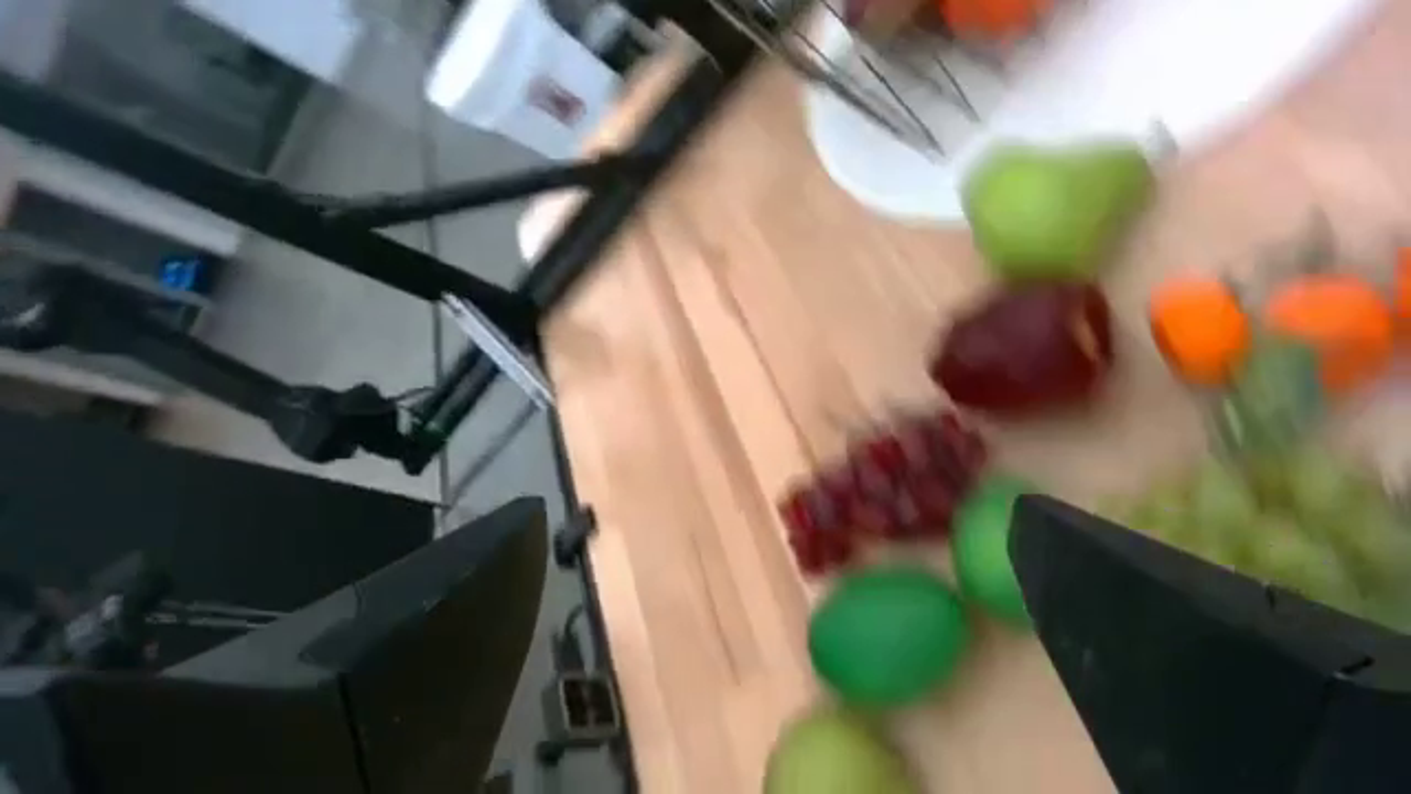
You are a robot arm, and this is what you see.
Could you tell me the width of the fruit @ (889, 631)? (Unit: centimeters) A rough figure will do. 8
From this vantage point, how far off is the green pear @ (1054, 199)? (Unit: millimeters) 329
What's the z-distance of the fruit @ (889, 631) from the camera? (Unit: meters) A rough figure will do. 0.33
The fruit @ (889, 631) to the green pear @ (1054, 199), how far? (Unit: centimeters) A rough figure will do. 22
